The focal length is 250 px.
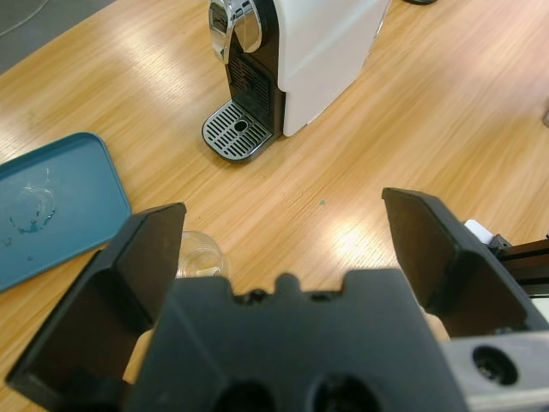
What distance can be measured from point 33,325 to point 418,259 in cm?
42.0

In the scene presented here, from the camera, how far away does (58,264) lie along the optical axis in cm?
32.0

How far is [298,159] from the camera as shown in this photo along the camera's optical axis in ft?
1.250

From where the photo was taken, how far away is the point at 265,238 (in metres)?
0.346

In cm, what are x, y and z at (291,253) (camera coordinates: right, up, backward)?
(1.5, -4.2, -34.3)

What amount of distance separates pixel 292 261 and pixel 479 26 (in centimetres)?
59.3

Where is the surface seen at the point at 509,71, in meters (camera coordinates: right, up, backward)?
(0.423, 0.278, -0.454)

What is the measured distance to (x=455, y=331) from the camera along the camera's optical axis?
3.08 inches

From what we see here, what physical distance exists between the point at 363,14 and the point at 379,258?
0.292m

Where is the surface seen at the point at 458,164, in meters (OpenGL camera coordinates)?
(0.276, 0.090, -0.393)

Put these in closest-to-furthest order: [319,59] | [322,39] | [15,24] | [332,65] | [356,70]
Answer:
[322,39] < [319,59] < [332,65] < [356,70] < [15,24]

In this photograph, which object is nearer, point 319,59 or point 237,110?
point 319,59

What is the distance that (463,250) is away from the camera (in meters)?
0.070

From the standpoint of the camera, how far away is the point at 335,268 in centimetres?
34.1

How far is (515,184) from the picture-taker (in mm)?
389

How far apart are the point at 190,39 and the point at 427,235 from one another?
1.668 ft

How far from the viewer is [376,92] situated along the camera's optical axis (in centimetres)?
42.2

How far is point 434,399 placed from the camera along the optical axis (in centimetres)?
3.8

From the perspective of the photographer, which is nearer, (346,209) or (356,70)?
(346,209)

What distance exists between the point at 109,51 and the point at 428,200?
53.8 cm

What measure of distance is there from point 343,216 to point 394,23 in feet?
1.302

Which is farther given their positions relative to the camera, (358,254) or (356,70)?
(356,70)

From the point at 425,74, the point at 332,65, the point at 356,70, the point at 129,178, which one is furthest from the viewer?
the point at 425,74
